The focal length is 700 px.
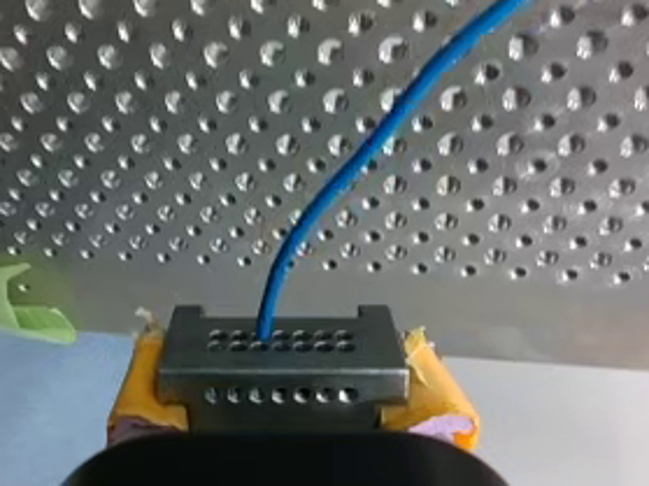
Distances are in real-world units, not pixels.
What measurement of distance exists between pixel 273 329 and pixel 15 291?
0.969 ft

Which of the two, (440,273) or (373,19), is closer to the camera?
(373,19)

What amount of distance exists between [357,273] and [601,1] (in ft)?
0.493

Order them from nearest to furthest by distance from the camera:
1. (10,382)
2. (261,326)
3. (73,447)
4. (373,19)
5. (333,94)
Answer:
(261,326) → (373,19) → (333,94) → (10,382) → (73,447)

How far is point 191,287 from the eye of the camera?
0.347m

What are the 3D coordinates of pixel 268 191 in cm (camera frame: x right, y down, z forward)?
(-2.3, -2.1, 29.0)

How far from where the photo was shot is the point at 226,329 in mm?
123

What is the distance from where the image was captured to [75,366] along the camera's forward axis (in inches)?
18.46

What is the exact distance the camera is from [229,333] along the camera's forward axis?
0.121m

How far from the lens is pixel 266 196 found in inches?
11.51

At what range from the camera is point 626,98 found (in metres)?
0.237

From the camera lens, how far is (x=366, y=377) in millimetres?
113

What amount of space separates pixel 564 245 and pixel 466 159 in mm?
60

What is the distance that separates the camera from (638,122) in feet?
0.798

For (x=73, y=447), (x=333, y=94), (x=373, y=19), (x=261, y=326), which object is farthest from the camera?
(x=73, y=447)

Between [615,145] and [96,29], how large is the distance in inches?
7.24

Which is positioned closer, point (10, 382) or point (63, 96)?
point (63, 96)

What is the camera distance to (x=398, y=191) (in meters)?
0.280

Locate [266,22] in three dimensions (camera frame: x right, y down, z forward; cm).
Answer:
(-1.9, -7.3, 23.2)

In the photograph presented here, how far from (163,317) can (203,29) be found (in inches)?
7.13

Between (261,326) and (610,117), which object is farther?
(610,117)

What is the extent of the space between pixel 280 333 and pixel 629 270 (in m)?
0.218

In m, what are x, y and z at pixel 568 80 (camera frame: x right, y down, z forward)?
(0.078, -0.052, 0.234)
